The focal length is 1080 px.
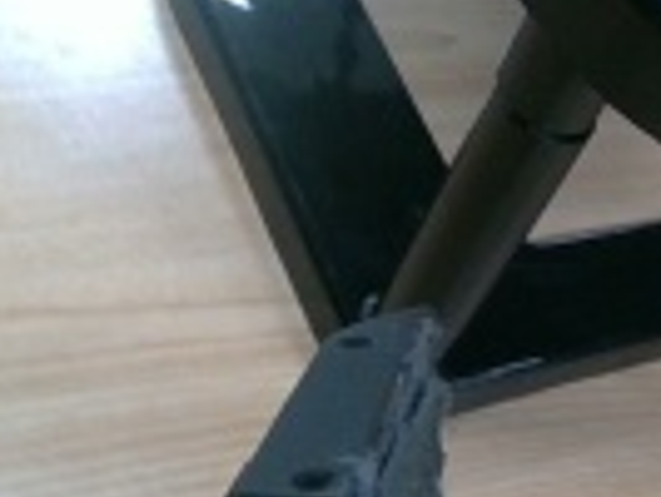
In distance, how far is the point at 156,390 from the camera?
0.198 m

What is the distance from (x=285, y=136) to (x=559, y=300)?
64 mm

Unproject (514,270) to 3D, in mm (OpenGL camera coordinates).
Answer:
(38, -4, -223)

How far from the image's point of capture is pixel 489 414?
0.212 m

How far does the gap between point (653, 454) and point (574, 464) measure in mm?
20

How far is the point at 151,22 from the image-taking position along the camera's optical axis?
0.250 meters

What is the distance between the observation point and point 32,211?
214 mm

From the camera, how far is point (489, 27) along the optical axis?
0.284 metres

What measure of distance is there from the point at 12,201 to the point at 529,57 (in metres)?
0.108

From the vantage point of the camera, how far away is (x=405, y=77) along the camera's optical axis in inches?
10.37

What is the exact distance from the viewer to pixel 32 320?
20.0cm

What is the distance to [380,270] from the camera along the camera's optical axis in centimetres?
21.2

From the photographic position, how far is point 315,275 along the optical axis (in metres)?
0.211

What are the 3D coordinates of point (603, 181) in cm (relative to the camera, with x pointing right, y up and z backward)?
(6.7, 1.7, -26.2)

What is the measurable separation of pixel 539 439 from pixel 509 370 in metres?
0.016

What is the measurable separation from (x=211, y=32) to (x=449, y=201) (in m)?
0.089

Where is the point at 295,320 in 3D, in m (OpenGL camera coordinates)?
(-0.006, -0.014, -0.214)

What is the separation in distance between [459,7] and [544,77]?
0.143 metres
